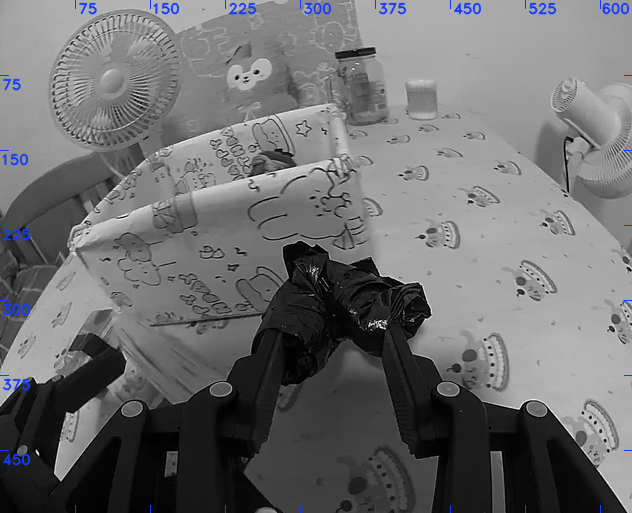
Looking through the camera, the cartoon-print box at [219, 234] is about 16 cm away.
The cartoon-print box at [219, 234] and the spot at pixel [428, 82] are 47 cm apart.
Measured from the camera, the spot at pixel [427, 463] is 11 cm away.
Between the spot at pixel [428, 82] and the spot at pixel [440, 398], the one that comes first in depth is the spot at pixel [440, 398].
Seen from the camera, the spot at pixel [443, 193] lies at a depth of 27 cm.
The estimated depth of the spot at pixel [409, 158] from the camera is 34 cm.
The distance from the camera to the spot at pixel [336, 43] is 49 cm.
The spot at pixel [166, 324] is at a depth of 22 cm.
